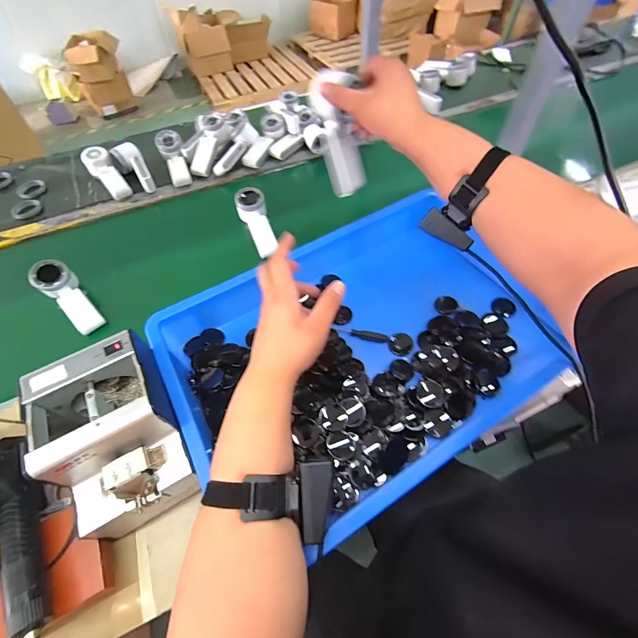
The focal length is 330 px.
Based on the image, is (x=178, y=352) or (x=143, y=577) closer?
(x=143, y=577)

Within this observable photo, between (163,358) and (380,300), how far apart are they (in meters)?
0.404

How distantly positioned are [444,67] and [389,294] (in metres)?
0.938

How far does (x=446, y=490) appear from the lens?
54.5cm

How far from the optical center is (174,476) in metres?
0.377

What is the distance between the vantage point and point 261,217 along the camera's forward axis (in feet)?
2.299

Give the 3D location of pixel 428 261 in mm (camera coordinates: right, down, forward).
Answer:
(202, -106, 600)

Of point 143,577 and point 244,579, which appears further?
point 143,577

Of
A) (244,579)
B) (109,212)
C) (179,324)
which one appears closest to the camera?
(244,579)

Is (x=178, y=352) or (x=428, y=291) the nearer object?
(x=178, y=352)

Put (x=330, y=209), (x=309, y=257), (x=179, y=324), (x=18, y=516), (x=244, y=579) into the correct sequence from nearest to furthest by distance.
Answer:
(x=244, y=579) < (x=18, y=516) < (x=179, y=324) < (x=309, y=257) < (x=330, y=209)

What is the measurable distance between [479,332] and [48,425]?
59.0cm

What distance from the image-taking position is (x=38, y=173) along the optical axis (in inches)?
33.84

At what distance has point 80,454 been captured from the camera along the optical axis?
13.20 inches

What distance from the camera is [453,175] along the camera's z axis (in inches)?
15.38

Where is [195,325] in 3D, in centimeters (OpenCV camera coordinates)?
(-19.8, 1.0, 52.2)

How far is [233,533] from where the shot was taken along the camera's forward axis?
270 millimetres

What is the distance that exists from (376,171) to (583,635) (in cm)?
104.8

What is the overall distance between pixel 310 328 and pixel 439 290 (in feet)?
1.189

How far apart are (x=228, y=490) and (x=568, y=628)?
0.246 meters

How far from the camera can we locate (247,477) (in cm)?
29.1

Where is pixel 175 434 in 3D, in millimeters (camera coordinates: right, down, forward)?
(-174, 141, 398)

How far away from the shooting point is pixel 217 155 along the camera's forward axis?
2.787ft
